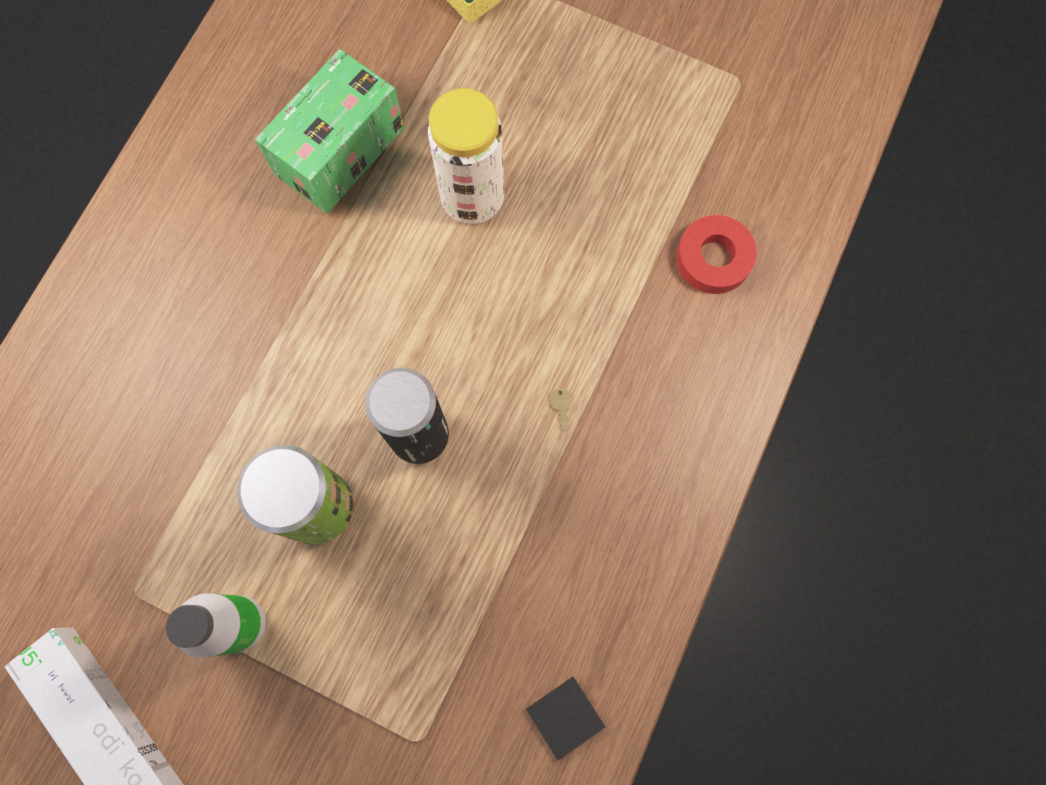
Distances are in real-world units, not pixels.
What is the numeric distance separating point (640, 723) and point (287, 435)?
0.39 m

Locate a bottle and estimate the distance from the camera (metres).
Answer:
(216, 624), 0.659 metres

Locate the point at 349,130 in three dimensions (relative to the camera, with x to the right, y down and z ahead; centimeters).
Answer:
(-15.3, -23.1, 79.1)

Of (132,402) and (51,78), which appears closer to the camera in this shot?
(132,402)

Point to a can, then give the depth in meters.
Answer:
[294,495], 0.661 meters

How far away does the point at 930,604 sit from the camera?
145.0cm

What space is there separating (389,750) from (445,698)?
6.1 centimetres

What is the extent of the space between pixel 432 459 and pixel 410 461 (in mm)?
19

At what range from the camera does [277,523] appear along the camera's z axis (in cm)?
65.6

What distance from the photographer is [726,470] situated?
79.2 centimetres

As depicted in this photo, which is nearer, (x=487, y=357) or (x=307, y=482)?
(x=307, y=482)

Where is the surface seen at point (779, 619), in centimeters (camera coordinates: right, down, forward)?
(41.4, 36.6, 144.4)

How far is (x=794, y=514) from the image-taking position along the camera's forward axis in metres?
1.48

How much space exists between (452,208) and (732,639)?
0.93m

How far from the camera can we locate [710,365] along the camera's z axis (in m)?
0.81

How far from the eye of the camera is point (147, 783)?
69.7 centimetres

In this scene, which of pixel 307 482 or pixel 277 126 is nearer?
pixel 307 482

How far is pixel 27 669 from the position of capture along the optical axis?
2.353 feet

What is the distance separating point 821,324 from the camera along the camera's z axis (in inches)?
61.55
